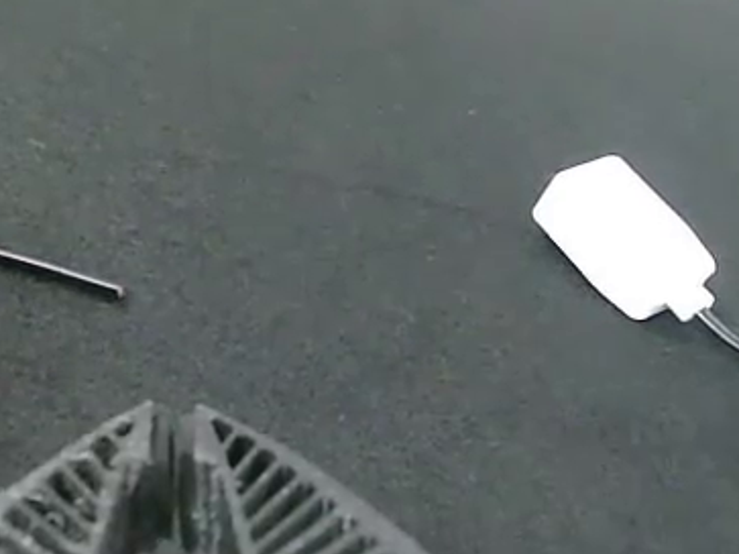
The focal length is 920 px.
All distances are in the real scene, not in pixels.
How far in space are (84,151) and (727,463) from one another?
20.4 centimetres

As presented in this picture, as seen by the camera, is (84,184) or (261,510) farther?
(84,184)

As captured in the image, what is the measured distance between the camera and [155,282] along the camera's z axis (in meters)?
0.255

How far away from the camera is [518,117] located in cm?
33.3

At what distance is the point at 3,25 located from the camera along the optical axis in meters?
0.326

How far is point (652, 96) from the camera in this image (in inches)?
13.91

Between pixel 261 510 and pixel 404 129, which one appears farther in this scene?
pixel 404 129

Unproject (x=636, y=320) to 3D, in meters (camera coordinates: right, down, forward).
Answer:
(0.075, 0.013, 0.276)

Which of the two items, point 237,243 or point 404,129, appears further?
point 404,129

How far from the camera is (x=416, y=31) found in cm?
36.1

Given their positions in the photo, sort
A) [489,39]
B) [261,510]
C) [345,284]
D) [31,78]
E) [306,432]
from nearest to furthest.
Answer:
[261,510] → [306,432] → [345,284] → [31,78] → [489,39]

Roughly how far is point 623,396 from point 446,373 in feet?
0.153

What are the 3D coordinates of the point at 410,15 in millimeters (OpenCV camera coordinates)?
(15, -102, 369)

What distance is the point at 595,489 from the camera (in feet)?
0.768

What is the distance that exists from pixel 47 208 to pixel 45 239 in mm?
12

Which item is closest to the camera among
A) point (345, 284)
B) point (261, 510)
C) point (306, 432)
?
point (261, 510)

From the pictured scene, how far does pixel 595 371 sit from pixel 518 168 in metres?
0.083

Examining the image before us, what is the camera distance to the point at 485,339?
0.261 metres

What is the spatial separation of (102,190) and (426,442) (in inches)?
4.92

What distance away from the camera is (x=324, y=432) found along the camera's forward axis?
232 millimetres

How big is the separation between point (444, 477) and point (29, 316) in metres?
0.116

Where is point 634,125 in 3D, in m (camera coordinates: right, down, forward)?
(0.091, -0.053, 0.340)

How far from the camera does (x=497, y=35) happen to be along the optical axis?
1.203ft
